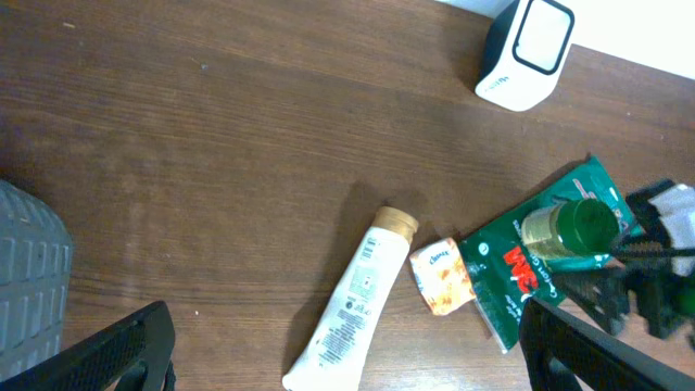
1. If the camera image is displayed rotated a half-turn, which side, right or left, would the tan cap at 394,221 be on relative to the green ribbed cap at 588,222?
Right
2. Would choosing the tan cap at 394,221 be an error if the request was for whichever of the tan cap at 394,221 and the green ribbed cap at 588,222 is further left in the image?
No
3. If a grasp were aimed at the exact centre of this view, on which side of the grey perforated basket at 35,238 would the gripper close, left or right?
Right
